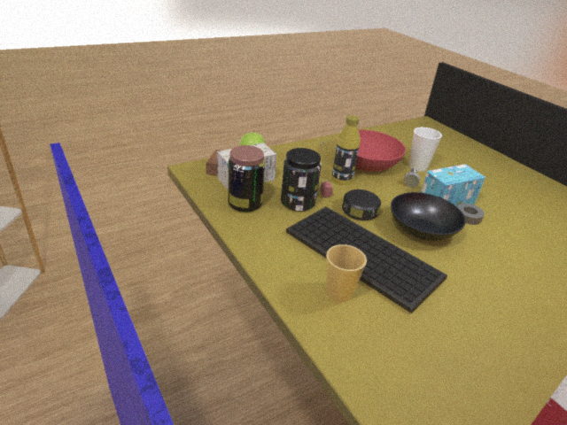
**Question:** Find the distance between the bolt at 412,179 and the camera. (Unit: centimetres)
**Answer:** 110.6

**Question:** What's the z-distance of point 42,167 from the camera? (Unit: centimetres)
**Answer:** 255.9

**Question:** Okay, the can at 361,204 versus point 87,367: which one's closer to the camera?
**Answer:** can at 361,204

